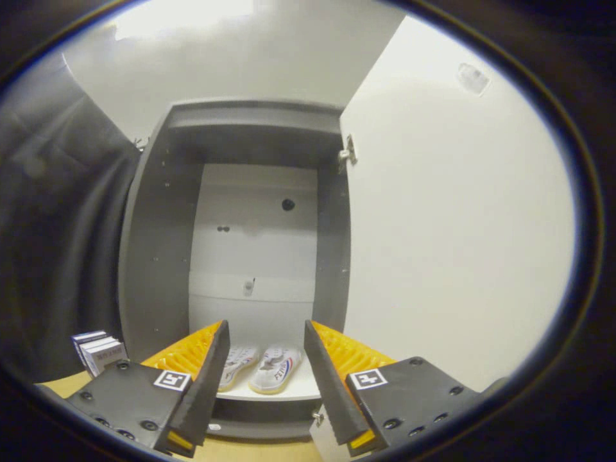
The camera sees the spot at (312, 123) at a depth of 34.6cm.
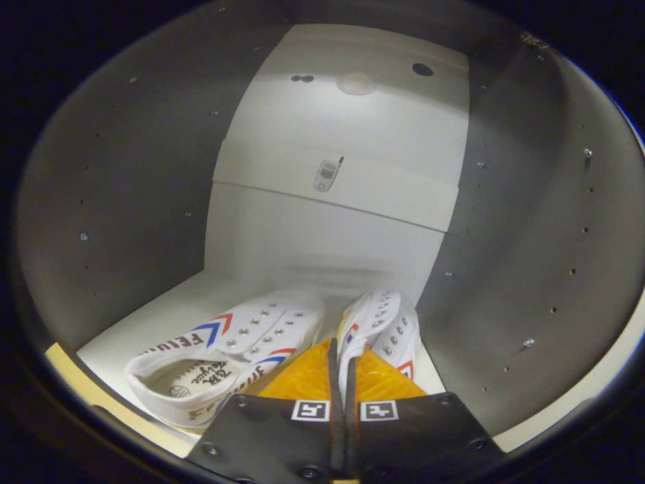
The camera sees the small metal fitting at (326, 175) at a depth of 26.1cm.
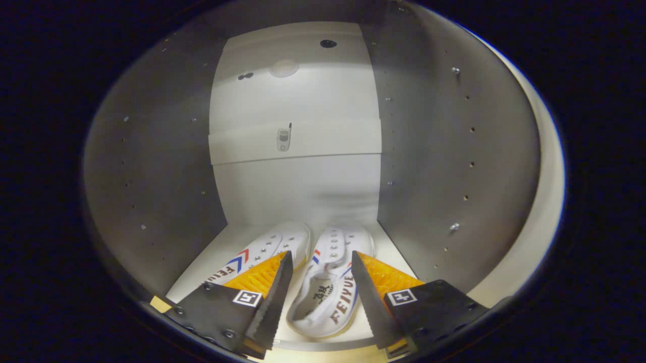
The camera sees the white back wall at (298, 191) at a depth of 28.9cm.
